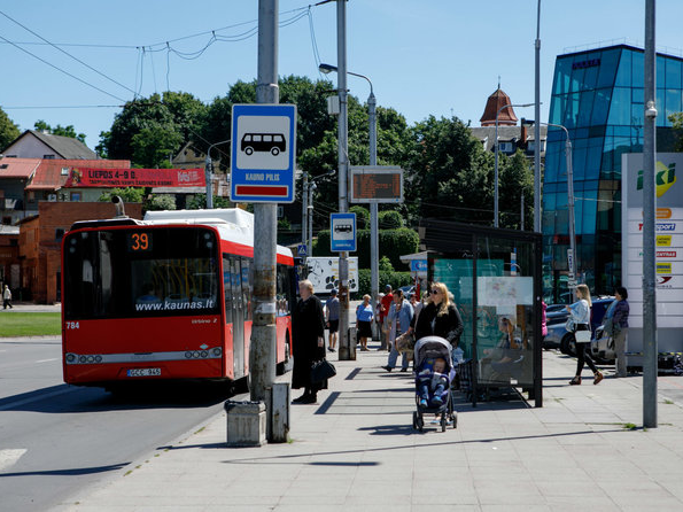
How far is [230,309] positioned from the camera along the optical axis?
49.5 feet

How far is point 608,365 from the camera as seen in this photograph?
22936 mm

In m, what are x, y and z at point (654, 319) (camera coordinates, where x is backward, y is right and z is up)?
(-11.34, 3.82, -0.78)

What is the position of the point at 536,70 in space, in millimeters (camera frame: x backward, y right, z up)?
(-36209, 7604, 7225)

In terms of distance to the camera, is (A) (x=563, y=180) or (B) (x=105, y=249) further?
(A) (x=563, y=180)

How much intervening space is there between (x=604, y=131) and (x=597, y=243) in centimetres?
683

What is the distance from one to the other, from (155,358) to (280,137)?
570 centimetres

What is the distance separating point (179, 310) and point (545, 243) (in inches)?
1885

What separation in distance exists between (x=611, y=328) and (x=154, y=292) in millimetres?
9233

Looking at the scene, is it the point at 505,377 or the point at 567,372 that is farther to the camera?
the point at 567,372

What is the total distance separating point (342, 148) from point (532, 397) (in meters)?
12.1

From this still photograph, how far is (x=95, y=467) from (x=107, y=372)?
18.3ft

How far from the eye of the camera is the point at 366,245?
69.5 m

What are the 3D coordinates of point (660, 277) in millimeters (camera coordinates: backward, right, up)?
(-19390, 6653, -443)

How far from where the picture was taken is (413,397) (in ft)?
50.1

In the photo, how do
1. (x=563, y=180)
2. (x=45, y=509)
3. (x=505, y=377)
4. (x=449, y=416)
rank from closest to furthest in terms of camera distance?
(x=45, y=509) < (x=449, y=416) < (x=505, y=377) < (x=563, y=180)

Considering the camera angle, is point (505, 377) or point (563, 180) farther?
point (563, 180)

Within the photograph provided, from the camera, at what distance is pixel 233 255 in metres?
15.8

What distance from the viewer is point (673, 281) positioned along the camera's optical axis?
63.4ft

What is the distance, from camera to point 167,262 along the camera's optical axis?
14.8 metres

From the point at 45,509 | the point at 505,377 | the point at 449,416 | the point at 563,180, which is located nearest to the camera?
the point at 45,509

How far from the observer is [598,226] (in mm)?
56827

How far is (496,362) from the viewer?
14.0 meters
